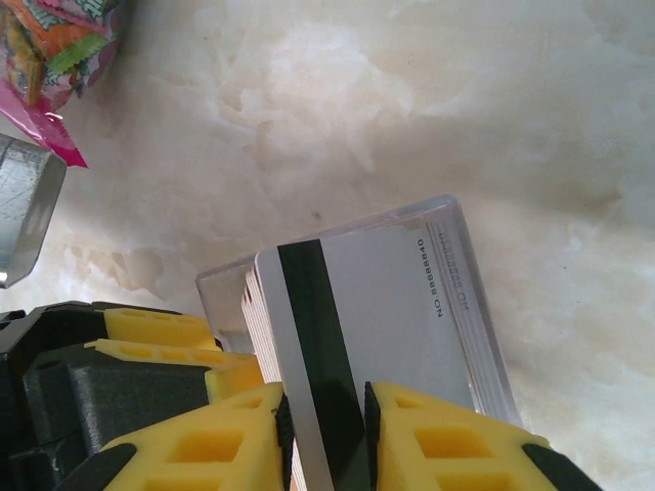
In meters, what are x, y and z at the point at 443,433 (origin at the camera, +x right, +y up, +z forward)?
(0.020, -0.032, 0.070)

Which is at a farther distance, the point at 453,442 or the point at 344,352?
the point at 344,352

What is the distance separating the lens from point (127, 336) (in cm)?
16.6

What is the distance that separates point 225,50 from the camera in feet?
0.603

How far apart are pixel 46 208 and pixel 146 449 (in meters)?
0.097

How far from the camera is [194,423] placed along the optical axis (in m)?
0.071

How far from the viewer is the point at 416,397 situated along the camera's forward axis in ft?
0.263

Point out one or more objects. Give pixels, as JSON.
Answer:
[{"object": "grey card", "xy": [409, 307]}]

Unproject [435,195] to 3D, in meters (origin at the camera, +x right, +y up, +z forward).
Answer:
(0.041, 0.021, 0.155)

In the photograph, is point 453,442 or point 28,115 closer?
point 453,442

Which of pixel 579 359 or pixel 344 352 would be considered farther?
pixel 579 359

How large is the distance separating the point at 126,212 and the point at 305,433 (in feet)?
0.602

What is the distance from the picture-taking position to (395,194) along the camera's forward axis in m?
0.161

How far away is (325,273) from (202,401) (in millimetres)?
58

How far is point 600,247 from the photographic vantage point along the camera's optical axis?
135 millimetres

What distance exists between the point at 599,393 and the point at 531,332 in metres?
0.030

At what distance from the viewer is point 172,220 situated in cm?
21.1

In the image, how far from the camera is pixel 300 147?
6.91 inches
